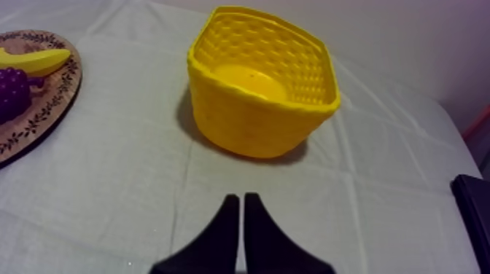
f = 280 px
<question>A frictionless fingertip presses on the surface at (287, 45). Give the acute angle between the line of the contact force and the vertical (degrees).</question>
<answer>about 82°</answer>
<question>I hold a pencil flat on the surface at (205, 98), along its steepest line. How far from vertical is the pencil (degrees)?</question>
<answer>about 13°</answer>
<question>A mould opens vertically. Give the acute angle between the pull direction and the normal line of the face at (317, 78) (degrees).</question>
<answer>about 80°</answer>
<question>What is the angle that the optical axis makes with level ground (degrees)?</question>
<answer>about 45°</answer>
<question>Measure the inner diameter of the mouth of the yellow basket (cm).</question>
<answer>about 21.1 cm</answer>
